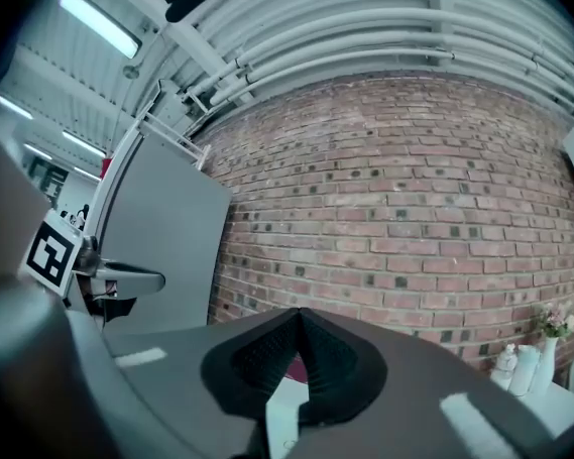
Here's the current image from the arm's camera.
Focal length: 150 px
Of the spot at pixel (184, 120) and the spot at pixel (311, 181), the one with the larger depth is the spot at pixel (184, 120).
Between the spot at pixel (306, 214) and the spot at pixel (219, 141), the object deeper in the scene is the spot at pixel (219, 141).
The range from the camera to the spot at pixel (353, 243) is 50.3 centimetres.
The scene depth at the spot at pixel (310, 257) is 56.8 centimetres.
Relative to the camera, the spot at pixel (252, 298) sits at a depth of 63.8 centimetres.
As the crow flies, the spot at pixel (219, 141) to the spot at pixel (252, 298) is 140.3 centimetres.
Between the spot at pixel (310, 257) and the spot at pixel (306, 214), the distance is 18.1 centimetres.
